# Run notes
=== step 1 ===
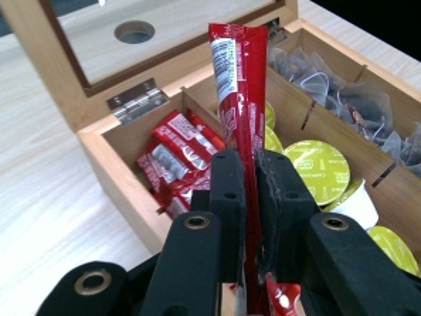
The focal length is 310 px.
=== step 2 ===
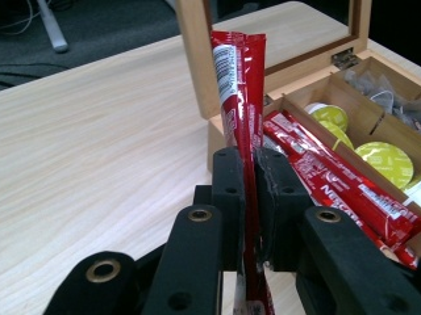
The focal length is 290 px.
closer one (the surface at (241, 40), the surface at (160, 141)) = the surface at (241, 40)
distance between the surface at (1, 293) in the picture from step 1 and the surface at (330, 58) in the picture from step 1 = 12 inches
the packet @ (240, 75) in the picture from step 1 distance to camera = 4 inches
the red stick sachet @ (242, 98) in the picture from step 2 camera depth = 4 inches
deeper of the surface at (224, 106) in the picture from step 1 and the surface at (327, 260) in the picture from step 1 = the surface at (224, 106) in the picture from step 1
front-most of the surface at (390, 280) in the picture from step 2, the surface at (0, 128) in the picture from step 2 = the surface at (390, 280) in the picture from step 2
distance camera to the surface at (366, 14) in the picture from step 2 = 12 inches
